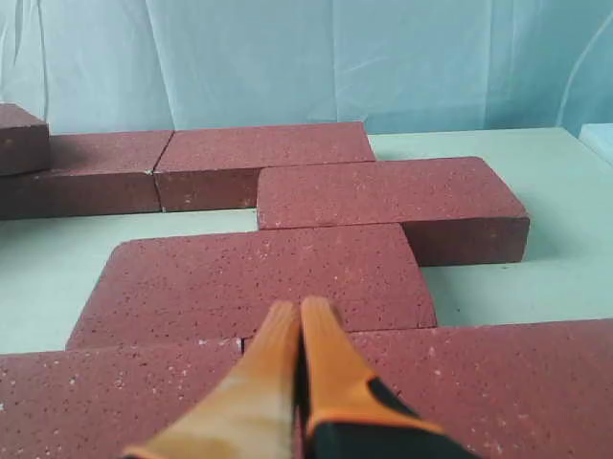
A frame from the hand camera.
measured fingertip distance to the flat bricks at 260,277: 23.0 cm
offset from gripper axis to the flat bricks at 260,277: left by 3.1 cm and down by 9.6 cm
